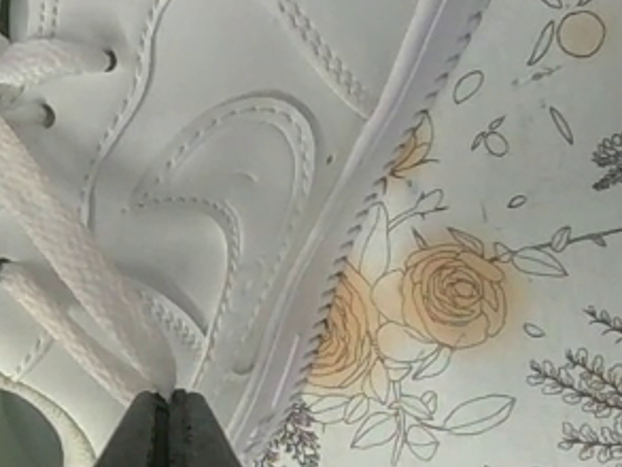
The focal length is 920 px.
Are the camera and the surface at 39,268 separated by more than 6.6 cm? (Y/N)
Y
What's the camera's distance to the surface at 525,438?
22.5 cm
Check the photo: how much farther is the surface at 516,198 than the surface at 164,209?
3.9 cm
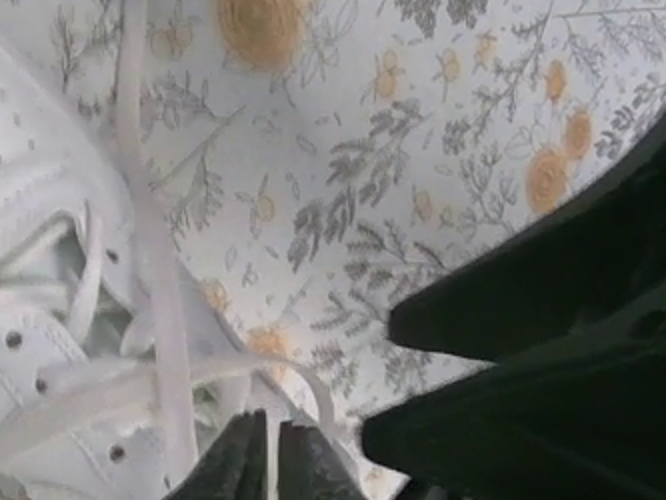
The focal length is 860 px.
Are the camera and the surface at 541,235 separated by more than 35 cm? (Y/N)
N
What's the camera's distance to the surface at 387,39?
40.0 cm
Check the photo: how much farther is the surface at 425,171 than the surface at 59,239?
20.9 cm
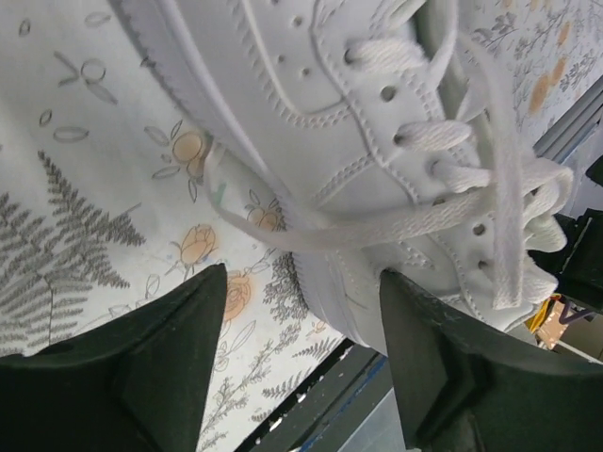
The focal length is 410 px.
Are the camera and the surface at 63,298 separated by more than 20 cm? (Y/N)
N
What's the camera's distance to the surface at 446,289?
13.8 cm
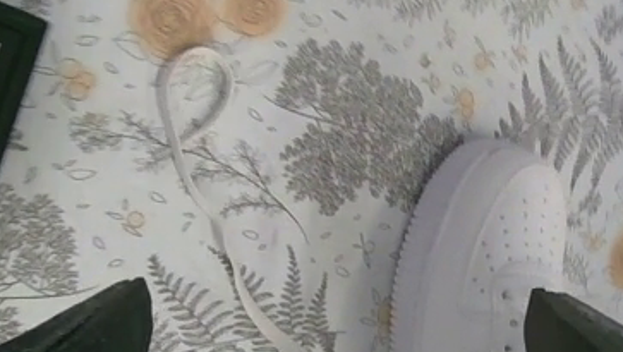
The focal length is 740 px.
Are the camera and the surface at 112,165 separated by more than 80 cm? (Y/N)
N
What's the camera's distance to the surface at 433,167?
42.4 cm
